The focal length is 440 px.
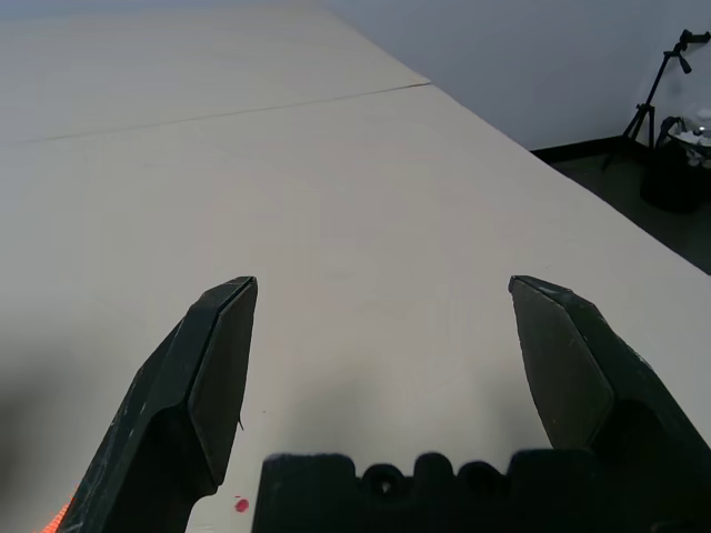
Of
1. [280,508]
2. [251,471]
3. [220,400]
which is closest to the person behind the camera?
[280,508]

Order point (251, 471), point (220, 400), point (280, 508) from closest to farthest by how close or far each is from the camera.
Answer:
point (280, 508)
point (220, 400)
point (251, 471)

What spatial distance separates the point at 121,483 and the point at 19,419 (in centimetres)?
16.3

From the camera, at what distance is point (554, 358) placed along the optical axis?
9.9 centimetres

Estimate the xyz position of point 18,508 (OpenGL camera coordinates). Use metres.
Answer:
(-0.120, -0.088, -0.156)

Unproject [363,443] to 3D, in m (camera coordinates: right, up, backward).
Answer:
(0.005, -0.070, -0.171)

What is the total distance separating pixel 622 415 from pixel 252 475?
0.435ft

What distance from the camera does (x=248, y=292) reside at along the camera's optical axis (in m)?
0.116

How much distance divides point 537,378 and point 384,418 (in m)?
0.085

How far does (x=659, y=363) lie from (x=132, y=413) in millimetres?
217

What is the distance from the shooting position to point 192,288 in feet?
0.796

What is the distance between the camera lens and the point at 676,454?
2.61 inches

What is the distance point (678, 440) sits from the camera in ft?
0.220

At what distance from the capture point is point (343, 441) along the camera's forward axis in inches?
6.75

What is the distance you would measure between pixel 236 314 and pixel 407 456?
9.9cm

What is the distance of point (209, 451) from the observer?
8.5cm

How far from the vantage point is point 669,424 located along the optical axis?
0.069 m

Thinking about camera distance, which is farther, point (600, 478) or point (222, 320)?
point (222, 320)

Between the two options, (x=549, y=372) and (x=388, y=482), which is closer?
(x=388, y=482)

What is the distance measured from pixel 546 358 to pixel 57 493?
0.176 metres

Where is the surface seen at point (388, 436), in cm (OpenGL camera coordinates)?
(1.5, -6.8, -17.3)

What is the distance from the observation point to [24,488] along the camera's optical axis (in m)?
0.162
